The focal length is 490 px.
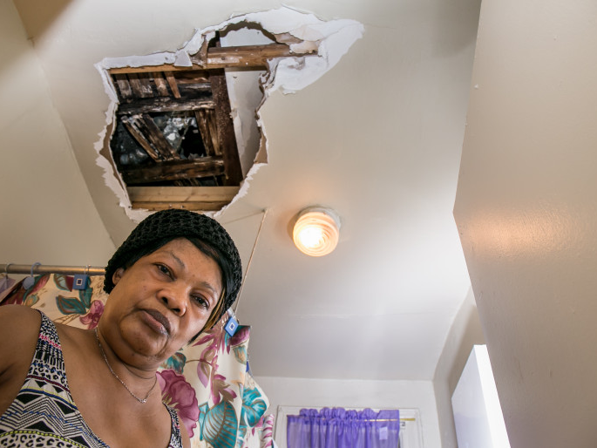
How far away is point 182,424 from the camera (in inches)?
47.0

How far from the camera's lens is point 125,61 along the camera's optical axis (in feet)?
5.11

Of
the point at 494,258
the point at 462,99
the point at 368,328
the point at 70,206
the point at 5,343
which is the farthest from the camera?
the point at 368,328

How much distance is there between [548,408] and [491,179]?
17.4 inches

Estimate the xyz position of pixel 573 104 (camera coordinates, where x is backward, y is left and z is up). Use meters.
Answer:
(-0.71, -0.39, 0.17)

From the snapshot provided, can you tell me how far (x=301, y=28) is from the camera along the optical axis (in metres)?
1.46

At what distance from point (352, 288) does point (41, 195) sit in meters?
1.25

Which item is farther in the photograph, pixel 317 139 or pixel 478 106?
pixel 317 139

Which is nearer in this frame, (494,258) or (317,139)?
(494,258)

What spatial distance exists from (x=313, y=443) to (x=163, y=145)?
1454 mm

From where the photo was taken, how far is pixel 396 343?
7.58ft

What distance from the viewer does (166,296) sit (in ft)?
2.98

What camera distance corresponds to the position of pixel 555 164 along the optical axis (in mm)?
760

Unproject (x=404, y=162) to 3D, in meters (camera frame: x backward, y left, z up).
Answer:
(-1.69, -0.36, 0.21)

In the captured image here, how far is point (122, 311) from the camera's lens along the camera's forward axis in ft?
2.93

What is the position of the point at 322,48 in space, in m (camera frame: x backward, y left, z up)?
(-1.48, -0.07, 0.53)

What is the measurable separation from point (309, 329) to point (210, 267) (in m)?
1.34

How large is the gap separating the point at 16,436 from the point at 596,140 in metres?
0.86

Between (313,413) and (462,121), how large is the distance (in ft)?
4.94

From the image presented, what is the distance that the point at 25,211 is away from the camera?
1643 mm

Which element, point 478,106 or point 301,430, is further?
point 301,430

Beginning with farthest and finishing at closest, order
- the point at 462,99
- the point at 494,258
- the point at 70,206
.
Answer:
the point at 70,206, the point at 462,99, the point at 494,258

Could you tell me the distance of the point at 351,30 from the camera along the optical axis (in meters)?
1.44
